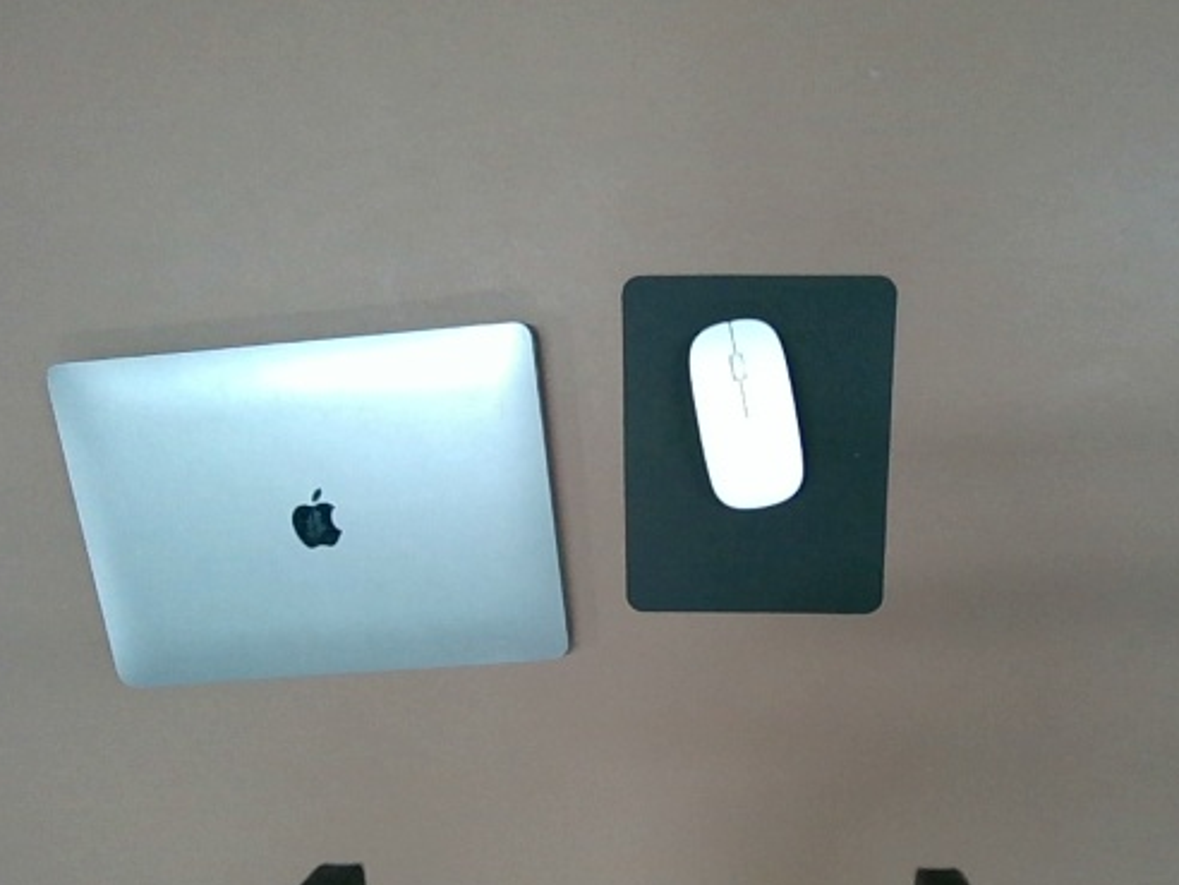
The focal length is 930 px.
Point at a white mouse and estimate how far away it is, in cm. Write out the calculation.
Pixel: (741, 380)
Edge pixels: (729, 323), (763, 507)
Span in the image = √((763 − 729)² + (507 − 323)²) = 187 px
Physical span ≈ 10.9 cm
Depth = focal length × physical span / span in the image = 930 × 10.9 / 187 = 54.2 cm
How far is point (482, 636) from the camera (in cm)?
60.2
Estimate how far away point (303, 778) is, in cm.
63.3
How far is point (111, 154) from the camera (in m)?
0.54
